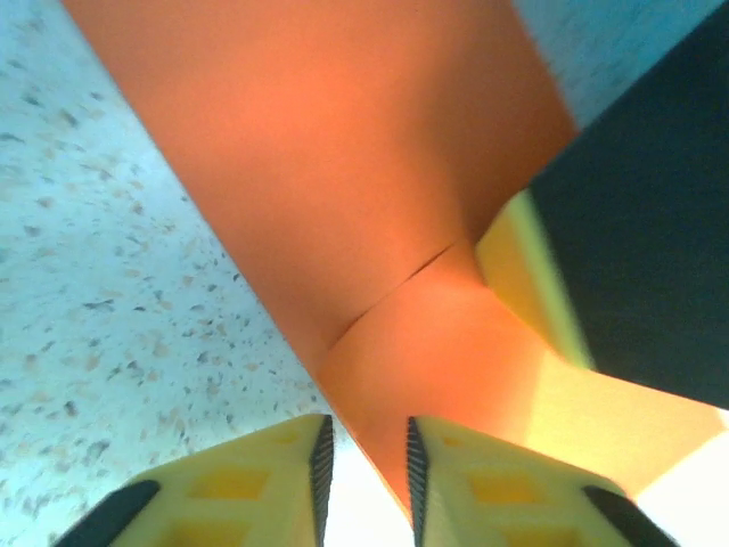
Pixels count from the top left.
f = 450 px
Query: How far away from the viewer does pixel (672, 343) sit? Give it in millimetres. A rough figure will do. Use a full sentence.
Result: The distance from the camera to pixel (672, 343) comes out to 67 millimetres.
Query: From where the camera sits, does pixel (694, 414) lie nearer than pixel (65, 529)?
Result: No.
Query: Checking: how far is pixel (281, 213) from my camera right now? Give it in millimetres. A rough figure will do. Tell me briefly.
Result: Pixel (281, 213) has a depth from the camera of 110 millimetres.
Query: what depth is pixel (64, 168) at
Give it in millimetres. A rough figure will do. Tell me briefly.
Result: The distance between the lens and pixel (64, 168) is 102 millimetres.
Query: Camera distance of pixel (87, 457)? Give it in millimetres. A rough figure will do. Tell me briefly.
Result: The picture puts pixel (87, 457) at a depth of 108 millimetres.
Query: How far off is pixel (87, 457) from pixel (65, 529)? Give it in millimetres. A rough figure will do. Tell me briefly.
Result: The distance separating pixel (65, 529) and pixel (87, 457) is roughly 19 millimetres.
